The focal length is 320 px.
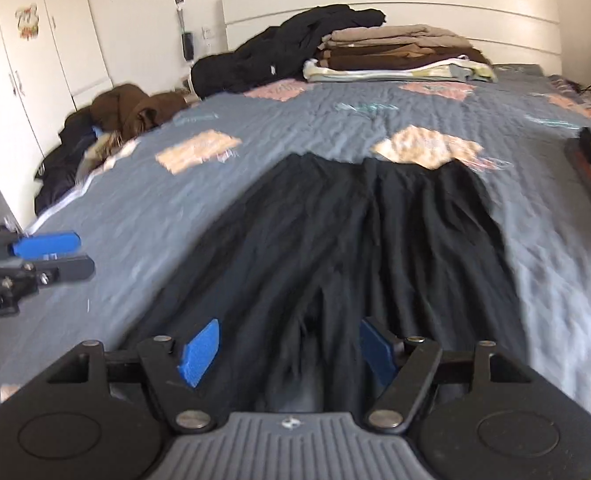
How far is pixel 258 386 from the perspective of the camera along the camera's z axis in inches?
10.39

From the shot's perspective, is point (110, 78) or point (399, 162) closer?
point (399, 162)

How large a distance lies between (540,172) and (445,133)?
0.24 metres

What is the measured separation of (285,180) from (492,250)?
1.080 feet

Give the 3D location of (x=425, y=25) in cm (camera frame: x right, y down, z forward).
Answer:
(48.5, -79.7, 96.1)

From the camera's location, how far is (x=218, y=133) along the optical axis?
826mm

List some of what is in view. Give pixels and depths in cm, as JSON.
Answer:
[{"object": "long black pleated garment", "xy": [363, 232], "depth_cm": 40.8}]

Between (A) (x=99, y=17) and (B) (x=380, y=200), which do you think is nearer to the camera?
(B) (x=380, y=200)

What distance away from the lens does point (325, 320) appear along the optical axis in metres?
0.30

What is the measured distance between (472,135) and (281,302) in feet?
1.87

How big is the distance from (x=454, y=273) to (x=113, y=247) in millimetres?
490

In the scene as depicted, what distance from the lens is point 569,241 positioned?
33.2 centimetres

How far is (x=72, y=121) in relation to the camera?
3.526 feet

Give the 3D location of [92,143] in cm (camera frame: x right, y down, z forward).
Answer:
(-78.2, -37.8, 105.5)

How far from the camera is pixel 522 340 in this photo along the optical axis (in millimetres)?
247

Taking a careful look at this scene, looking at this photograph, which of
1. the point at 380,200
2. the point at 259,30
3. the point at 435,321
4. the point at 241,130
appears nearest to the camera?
the point at 435,321

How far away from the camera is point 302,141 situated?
2.289 ft

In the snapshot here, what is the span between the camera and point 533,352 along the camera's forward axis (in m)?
0.24
